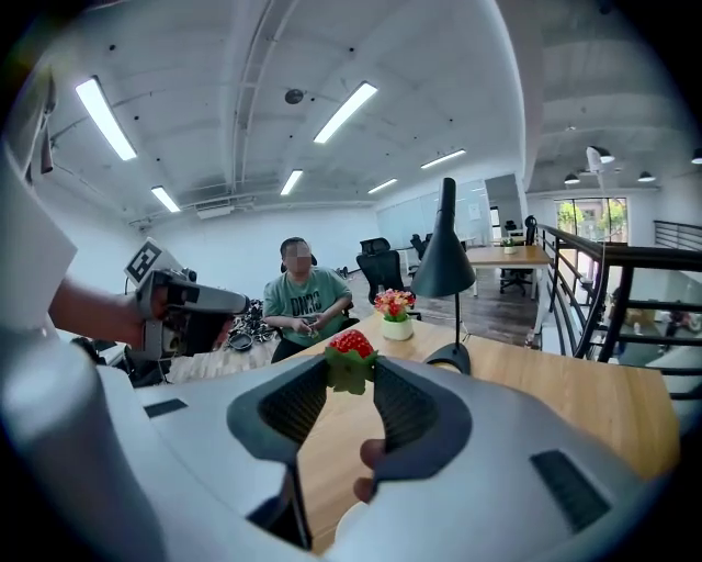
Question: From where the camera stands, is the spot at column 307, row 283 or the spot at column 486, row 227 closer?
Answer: The spot at column 307, row 283.

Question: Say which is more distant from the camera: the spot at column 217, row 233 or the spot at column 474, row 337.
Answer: The spot at column 217, row 233.

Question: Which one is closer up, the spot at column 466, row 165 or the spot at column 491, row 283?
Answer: The spot at column 491, row 283.

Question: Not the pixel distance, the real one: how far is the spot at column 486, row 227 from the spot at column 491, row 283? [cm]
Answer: 228 centimetres.

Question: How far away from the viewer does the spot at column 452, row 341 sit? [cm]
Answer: 52 centimetres.

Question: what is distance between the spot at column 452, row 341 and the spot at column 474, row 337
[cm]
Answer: 8 centimetres.

